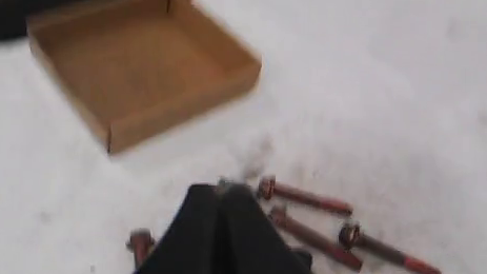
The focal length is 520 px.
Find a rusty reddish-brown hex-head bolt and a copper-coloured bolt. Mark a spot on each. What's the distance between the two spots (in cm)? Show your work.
Rusty reddish-brown hex-head bolt: at (351, 237), depth ≈ 37.4 cm
Copper-coloured bolt: at (309, 237), depth ≈ 37.5 cm
Offset across the image ≈ 3.0 cm
Depth offset = 37.5 − 37.4 = 0.1 cm
Total distance = √(offset across the image² + depth offset²) = √(3.0² + 0.1²) = 3.0 cm
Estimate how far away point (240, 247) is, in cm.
8.8
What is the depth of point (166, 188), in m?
0.397
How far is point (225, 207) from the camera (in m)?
0.103
